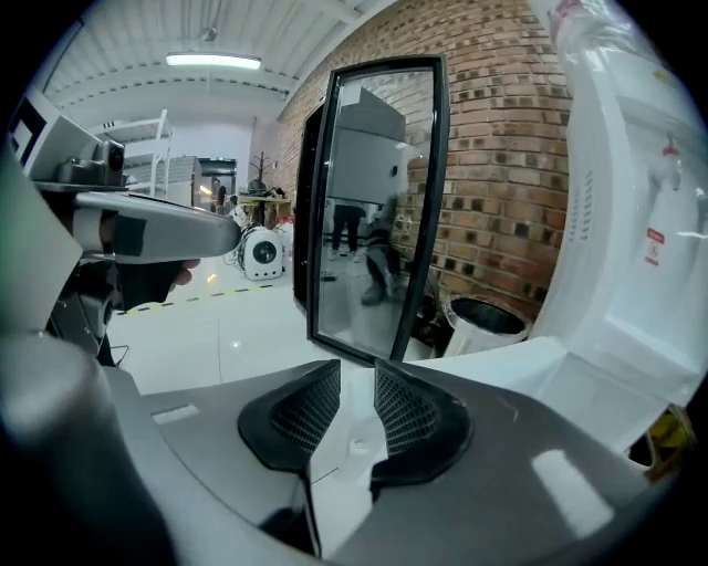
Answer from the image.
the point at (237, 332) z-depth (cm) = 66
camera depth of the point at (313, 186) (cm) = 47
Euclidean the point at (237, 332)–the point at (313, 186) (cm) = 71
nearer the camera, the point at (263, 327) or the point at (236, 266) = point at (263, 327)
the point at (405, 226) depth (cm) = 43
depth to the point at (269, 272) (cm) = 126
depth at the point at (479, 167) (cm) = 46
